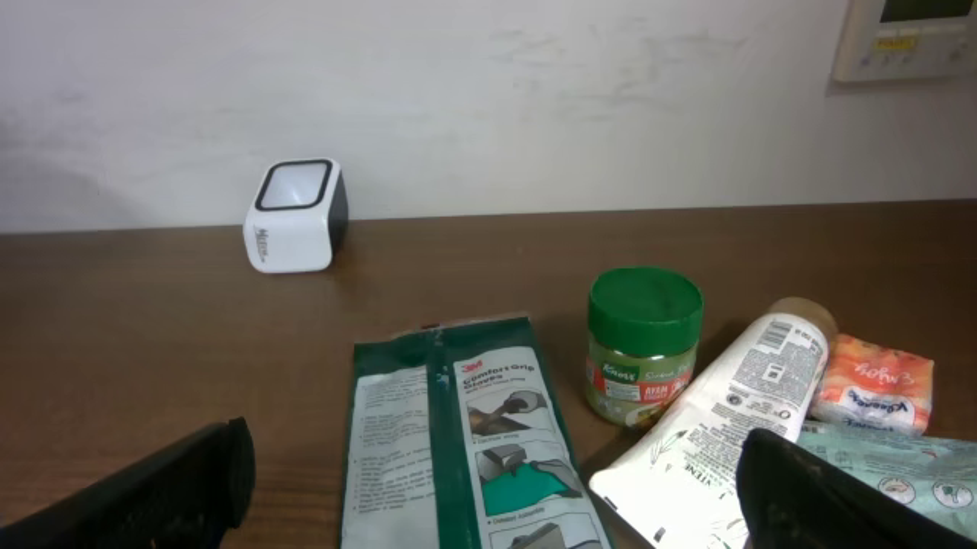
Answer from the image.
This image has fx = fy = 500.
(1) What width must the gripper clear to close on the green-lidded jar (inches)? Roughly is fine.
Solution: 2 inches
(2) Okay, and how long is the green-lidded jar (inches)? Roughly is fine.
Solution: 4 inches
(3) I need the actual distance from the teal packet located at (460,467) to the green-lidded jar located at (646,299), not the on-screen one. Report lengths in inches. Roughly is fine.
Solution: 6 inches
